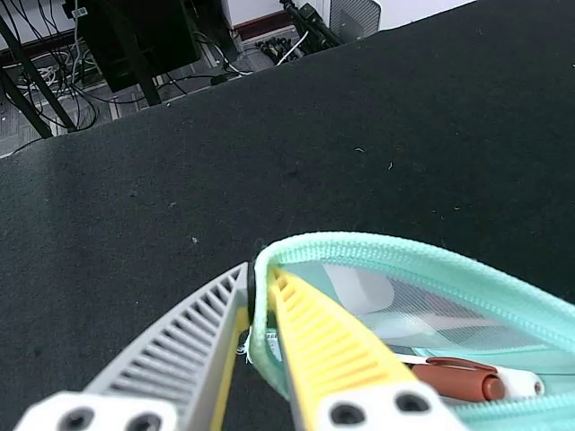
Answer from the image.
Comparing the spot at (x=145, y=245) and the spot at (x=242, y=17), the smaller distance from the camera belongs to the spot at (x=145, y=245).
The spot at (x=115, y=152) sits 343 mm from the camera.
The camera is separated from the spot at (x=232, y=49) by 1597 mm.
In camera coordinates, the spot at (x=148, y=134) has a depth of 347 mm.
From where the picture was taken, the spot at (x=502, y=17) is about 369 mm away.
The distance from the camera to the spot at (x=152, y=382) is 86 mm.
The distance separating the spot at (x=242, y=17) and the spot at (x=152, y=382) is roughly 1738 mm.
